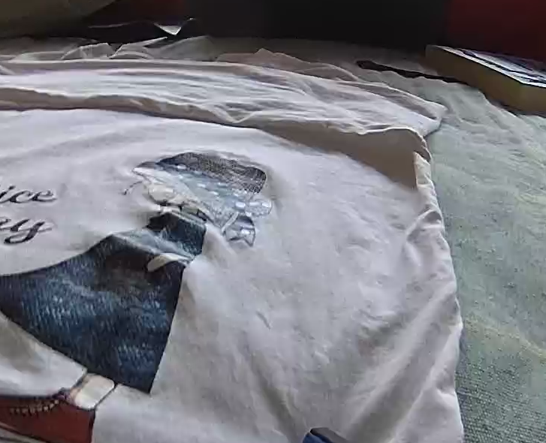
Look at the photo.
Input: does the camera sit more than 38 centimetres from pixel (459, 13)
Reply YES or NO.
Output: YES
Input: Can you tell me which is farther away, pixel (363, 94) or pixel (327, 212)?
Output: Pixel (363, 94)
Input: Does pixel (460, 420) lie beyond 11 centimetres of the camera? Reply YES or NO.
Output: YES
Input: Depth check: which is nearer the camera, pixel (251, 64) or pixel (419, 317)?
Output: Pixel (419, 317)
